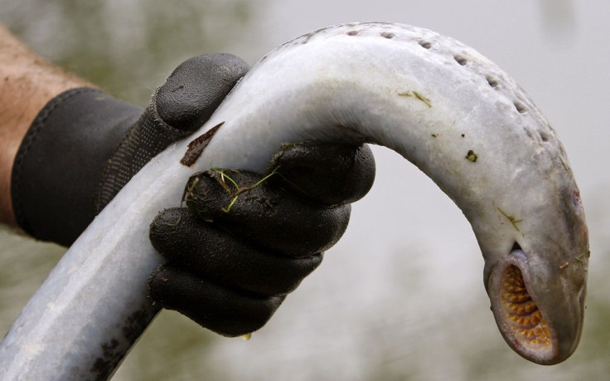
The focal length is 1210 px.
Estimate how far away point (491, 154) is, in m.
0.54
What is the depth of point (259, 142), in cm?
60.4
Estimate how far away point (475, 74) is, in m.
0.55
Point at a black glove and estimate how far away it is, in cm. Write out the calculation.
Pixel: (193, 246)
Opposite edges: (24, 139), (335, 241)
Size in the image = √((335 - 24)² + (241 - 139)²) = 327 px
Real size ≈ 17.5 cm
Distance from the camera = focal length × real size / size in the image = 1210 × 17.5 / 327 = 64.8 cm
